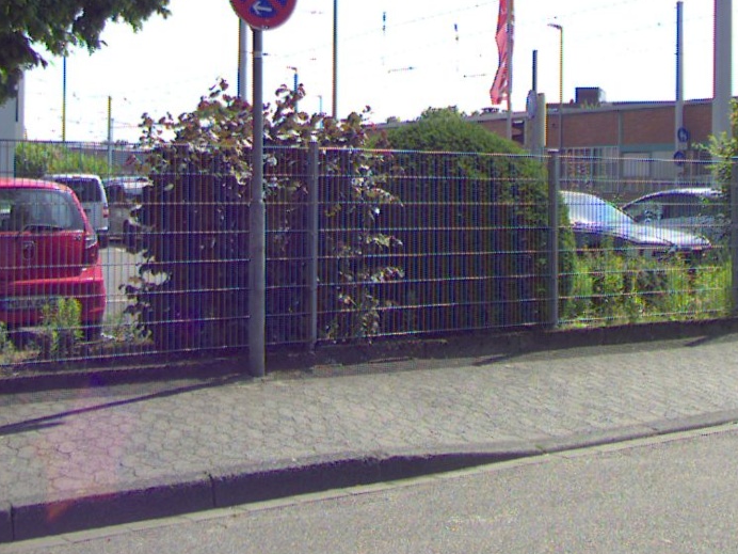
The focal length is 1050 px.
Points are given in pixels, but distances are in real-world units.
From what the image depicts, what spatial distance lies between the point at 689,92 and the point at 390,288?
37.5 metres

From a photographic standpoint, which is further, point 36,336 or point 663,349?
point 663,349

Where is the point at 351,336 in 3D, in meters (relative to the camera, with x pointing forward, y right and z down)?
(8.22, -0.16, 0.43)

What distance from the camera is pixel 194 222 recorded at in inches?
323

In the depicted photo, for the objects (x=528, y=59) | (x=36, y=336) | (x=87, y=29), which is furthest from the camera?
(x=528, y=59)

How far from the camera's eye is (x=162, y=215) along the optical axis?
8324mm

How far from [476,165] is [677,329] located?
97.4 inches

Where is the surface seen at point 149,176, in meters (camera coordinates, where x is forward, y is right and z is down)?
(8.77, -1.87, -0.82)

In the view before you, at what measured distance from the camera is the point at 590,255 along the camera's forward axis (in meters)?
12.1

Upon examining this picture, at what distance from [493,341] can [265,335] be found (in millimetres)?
2026

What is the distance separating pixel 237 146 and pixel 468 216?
2.10 meters

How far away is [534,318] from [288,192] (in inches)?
94.1

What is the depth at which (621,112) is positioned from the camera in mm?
47225

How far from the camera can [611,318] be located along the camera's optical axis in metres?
9.90

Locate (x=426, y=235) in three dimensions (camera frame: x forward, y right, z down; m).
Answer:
(9.25, 0.48, -0.35)

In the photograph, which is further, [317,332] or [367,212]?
[367,212]

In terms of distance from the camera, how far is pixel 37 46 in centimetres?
693

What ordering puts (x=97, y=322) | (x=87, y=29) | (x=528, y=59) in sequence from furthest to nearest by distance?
(x=528, y=59)
(x=97, y=322)
(x=87, y=29)

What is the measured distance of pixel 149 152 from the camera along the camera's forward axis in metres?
8.85

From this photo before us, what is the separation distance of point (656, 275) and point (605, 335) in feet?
5.74

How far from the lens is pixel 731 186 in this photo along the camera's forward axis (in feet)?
44.0

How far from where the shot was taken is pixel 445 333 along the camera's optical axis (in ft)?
28.7

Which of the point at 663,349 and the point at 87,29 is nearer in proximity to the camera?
the point at 87,29
